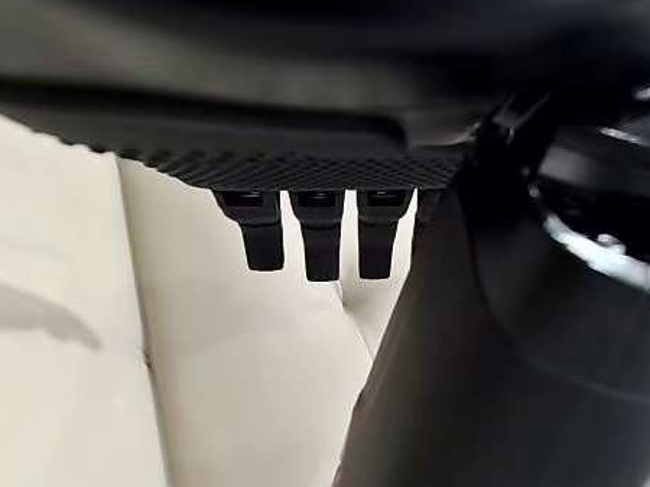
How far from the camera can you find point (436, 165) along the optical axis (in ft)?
0.289

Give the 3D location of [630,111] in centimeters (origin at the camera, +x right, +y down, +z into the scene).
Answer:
(4.6, -2.0, 6.2)

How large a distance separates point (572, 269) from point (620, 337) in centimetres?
1.3

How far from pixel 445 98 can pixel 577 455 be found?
64 mm

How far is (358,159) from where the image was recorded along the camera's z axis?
0.078 m

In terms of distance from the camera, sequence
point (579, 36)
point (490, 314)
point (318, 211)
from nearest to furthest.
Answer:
point (579, 36) → point (490, 314) → point (318, 211)

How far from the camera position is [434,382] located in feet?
0.289

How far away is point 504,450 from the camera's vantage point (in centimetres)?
7.6

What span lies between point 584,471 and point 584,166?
0.173 feet

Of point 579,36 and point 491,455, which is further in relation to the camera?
point 491,455

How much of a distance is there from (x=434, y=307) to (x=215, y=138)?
5.1 cm

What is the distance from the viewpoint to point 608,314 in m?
0.062

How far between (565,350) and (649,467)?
1.19 inches

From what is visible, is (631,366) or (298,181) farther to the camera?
(298,181)

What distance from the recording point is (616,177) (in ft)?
0.223

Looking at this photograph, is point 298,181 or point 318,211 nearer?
point 298,181

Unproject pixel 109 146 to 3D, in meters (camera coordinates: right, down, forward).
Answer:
(-0.034, -0.015, 0.073)

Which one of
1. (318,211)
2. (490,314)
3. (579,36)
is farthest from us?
(318,211)

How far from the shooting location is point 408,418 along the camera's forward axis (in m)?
0.090

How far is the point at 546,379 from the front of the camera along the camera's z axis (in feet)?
0.241

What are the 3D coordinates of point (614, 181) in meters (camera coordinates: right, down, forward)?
(0.048, -0.010, 0.069)

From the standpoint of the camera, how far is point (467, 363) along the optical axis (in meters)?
0.082

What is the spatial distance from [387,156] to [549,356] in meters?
0.045
